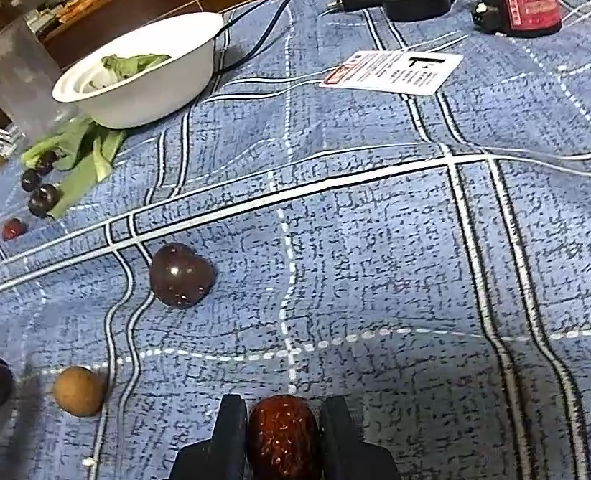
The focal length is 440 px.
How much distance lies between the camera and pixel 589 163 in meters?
0.15

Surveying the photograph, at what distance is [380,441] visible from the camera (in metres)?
0.12

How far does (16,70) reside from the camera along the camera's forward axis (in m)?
0.37

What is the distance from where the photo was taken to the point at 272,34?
38.8 centimetres

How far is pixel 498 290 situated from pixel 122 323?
15.6 cm

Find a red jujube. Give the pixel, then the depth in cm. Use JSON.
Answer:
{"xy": [285, 455], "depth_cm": 10.3}

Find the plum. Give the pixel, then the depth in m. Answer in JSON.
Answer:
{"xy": [182, 274], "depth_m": 0.175}

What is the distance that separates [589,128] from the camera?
0.17 metres

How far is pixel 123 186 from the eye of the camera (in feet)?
0.89

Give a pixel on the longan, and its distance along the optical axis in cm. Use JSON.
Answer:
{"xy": [78, 389], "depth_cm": 15.3}

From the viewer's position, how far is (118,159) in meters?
0.32

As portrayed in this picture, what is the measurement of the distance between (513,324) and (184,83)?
0.28 meters

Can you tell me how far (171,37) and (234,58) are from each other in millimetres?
61

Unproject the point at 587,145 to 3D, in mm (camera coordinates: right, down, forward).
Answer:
(130, -46, 163)

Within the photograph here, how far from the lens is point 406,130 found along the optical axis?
0.675 feet

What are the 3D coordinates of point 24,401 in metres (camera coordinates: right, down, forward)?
(-0.135, 0.077, 0.179)

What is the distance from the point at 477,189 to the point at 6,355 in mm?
254

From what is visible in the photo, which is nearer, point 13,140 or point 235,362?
point 235,362

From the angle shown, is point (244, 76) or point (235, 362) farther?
point (244, 76)

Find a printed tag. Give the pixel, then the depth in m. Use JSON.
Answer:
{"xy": [393, 72], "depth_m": 0.261}
